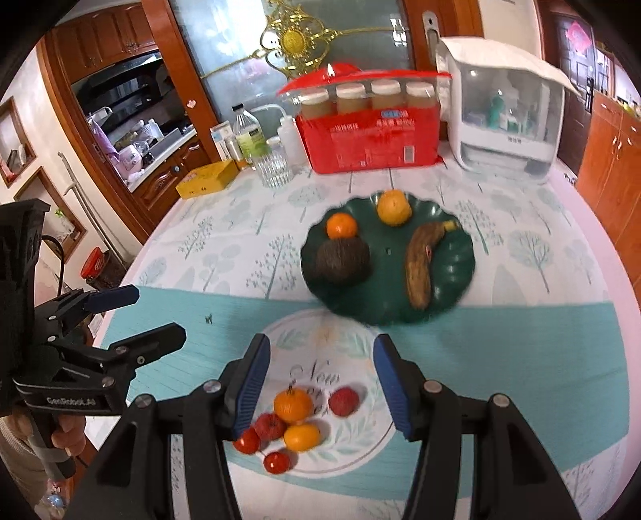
Which one is closer up, the surface at (247, 400) or the surface at (268, 191)? -> The surface at (247, 400)
Measure the surface at (268, 191) to the surface at (279, 377), straight line. A rough figure will do. -> About 41cm
How far off is the surface at (279, 377) from whoever took this picture? A rough figure will do. -> About 27cm
Please tell me the depth of the surface at (435, 411) as seen from the camera. A rough figure will do. -> About 6cm
Need the closer of the surface at (515, 247) and the surface at (303, 79) to the camera. -> The surface at (515, 247)
How far is the surface at (435, 411) away from the surface at (247, 400)? A rough figure will do. -> About 7cm
how far is the surface at (303, 79) from the surface at (515, 247) in real life
A rough figure will do. -> About 48cm
